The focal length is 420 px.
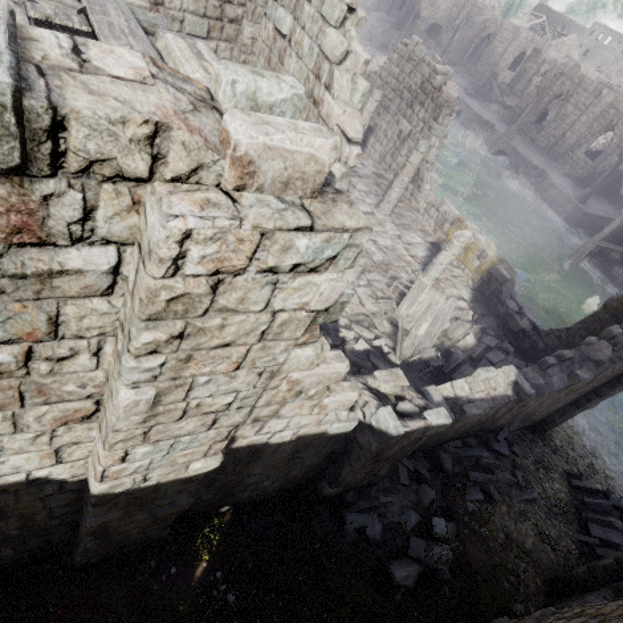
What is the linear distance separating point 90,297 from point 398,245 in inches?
607

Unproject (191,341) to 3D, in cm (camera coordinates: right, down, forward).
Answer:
(-79, 20, 273)

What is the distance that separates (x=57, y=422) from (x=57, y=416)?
0.10 m

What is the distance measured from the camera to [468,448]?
38.3 ft

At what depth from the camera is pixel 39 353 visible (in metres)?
2.67

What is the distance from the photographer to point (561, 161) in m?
43.3

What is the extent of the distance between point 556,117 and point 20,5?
50.4 metres

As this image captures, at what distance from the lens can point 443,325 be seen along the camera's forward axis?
43.5 feet

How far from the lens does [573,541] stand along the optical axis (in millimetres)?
11800

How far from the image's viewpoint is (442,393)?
9.29 m

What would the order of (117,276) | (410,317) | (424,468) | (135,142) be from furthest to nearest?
(410,317) → (424,468) → (117,276) → (135,142)

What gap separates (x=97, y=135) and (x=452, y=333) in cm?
1297

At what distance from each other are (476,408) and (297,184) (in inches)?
323

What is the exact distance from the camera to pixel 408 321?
13.3m

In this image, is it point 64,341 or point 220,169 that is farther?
point 64,341

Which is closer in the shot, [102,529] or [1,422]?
[1,422]

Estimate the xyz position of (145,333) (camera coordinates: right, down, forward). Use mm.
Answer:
(-1001, 132, 2469)

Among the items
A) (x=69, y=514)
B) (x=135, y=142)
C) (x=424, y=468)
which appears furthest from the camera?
(x=424, y=468)

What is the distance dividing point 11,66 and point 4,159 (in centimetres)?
35

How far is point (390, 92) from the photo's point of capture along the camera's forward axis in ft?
67.6

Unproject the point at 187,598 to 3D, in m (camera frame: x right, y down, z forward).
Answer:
(-2.11, 4.85, 6.92)

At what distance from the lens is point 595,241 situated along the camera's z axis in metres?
30.1

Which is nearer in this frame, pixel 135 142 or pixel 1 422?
pixel 135 142
